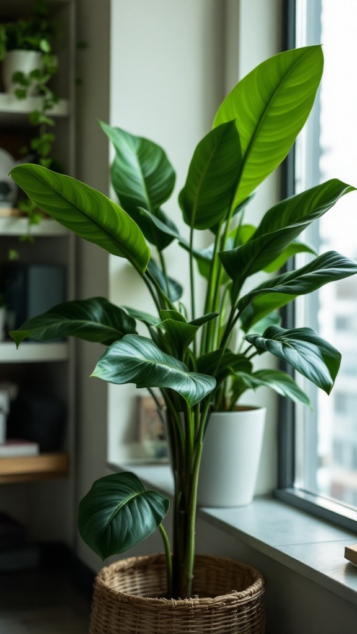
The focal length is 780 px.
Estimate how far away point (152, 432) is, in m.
2.357
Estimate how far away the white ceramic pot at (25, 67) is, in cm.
252.1
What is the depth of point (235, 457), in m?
1.936
